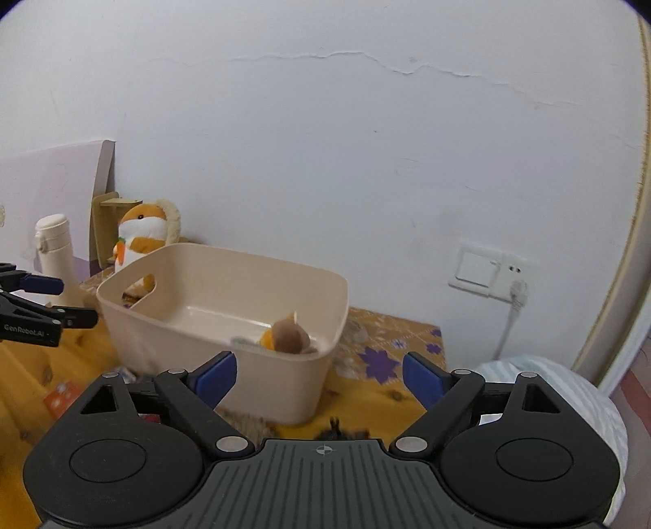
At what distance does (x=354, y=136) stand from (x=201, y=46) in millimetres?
376

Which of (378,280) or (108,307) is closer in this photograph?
(108,307)

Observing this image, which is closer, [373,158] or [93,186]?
[373,158]

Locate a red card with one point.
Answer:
[61,399]

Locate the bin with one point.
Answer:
(183,338)

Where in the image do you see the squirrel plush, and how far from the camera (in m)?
(289, 338), 0.358 m

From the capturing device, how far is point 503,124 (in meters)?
0.39

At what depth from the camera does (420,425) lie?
0.07 meters

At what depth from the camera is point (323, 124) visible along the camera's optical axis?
46.2 cm

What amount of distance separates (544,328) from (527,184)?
0.993ft

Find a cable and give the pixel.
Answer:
(517, 297)

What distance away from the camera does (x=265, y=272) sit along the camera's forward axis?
449mm

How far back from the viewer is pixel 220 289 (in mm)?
474

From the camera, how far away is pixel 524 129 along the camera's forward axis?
0.38 metres

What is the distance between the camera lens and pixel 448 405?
0.07 meters

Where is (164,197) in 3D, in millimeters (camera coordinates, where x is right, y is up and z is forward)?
(-350, 194, 583)

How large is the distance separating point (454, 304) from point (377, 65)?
1.479 ft

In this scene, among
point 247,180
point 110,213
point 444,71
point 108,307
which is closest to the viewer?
point 108,307

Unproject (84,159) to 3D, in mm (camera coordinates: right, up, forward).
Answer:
(-595, 315, 529)

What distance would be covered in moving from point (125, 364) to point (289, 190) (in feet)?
1.29

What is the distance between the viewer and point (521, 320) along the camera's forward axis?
519 mm
